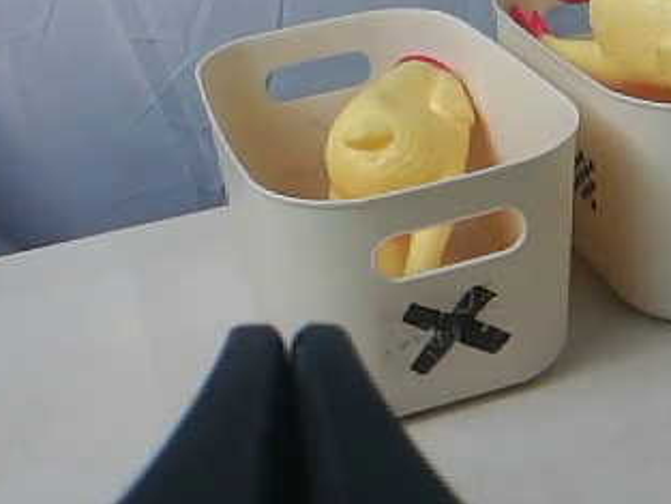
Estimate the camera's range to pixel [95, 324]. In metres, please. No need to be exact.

About 0.68 metres.

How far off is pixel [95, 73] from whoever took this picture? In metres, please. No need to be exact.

About 0.88 metres.

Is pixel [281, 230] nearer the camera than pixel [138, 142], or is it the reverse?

Pixel [281, 230].

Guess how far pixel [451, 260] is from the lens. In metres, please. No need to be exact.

About 0.62 metres.

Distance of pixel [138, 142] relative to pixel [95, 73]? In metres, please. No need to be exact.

About 0.08 metres.

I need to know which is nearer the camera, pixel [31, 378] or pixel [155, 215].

Pixel [31, 378].

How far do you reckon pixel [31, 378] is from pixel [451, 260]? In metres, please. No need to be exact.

About 0.26 metres.

